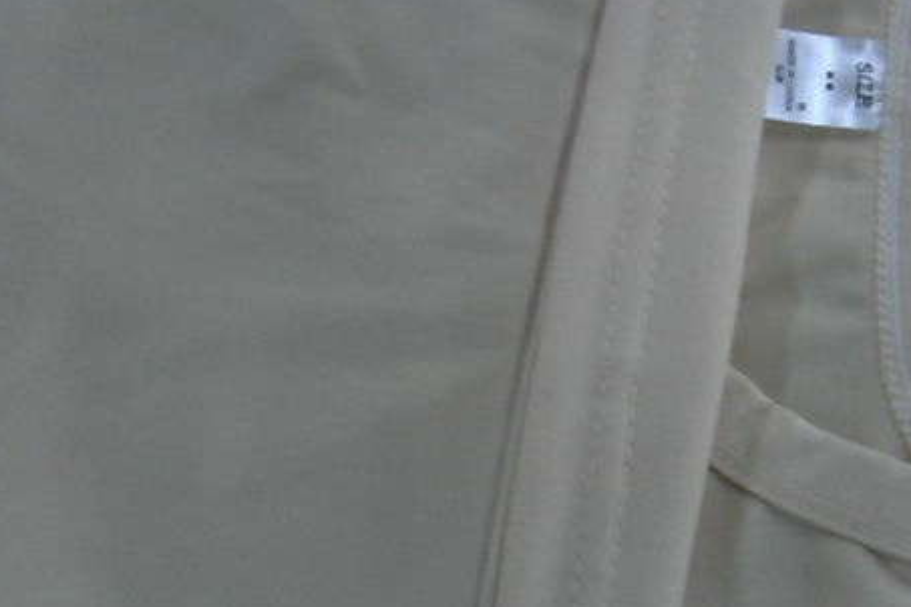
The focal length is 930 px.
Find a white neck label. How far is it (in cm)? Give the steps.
Position in the image: (827, 79)
Edge pixels: (772, 74), (884, 86)
Apparent span = sqrt((884 - 772)**2 + (86 - 74)**2) = 113 px
True span ~ 2.3 cm
Distance = focal length * true span / apparent span = 930 * 2.3 / 113 = 18.9 cm
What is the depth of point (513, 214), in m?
0.18
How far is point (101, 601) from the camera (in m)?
0.16
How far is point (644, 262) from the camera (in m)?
0.18
